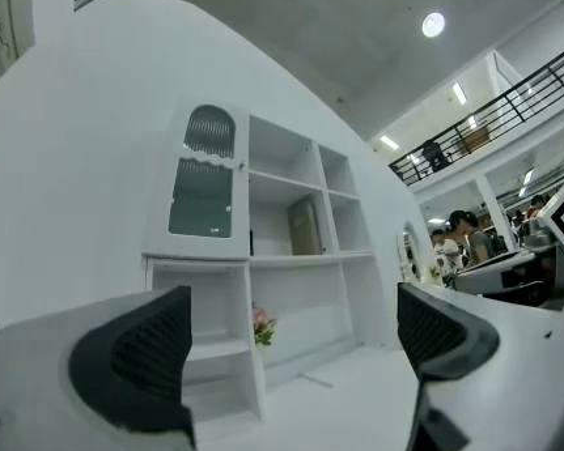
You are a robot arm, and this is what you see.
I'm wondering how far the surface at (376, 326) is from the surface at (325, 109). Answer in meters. Around 1.92 meters.
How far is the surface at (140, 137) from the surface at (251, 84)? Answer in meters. I get 0.95 meters.
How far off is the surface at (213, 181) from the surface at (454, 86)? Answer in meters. Approximately 7.24 meters.
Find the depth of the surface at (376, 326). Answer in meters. About 0.94 meters.
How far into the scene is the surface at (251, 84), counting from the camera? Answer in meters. It's about 1.25 meters away.
